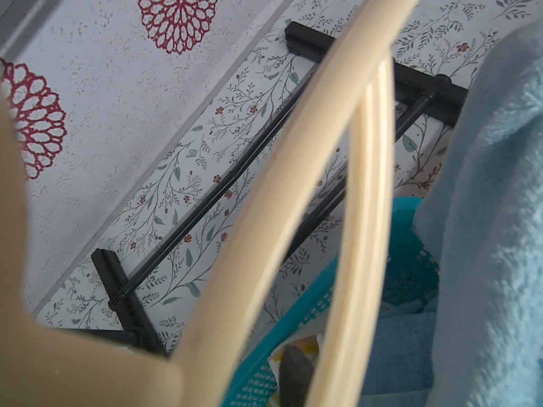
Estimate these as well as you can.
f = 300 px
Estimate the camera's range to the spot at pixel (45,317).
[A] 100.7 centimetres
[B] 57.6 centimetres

[B]

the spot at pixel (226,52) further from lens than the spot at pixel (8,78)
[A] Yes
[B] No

[A]

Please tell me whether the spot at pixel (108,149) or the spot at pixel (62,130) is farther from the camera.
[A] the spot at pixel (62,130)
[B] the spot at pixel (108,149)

[B]

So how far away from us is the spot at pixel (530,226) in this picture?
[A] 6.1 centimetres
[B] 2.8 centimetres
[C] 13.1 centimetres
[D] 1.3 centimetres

[C]

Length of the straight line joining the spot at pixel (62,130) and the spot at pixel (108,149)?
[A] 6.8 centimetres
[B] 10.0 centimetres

[B]

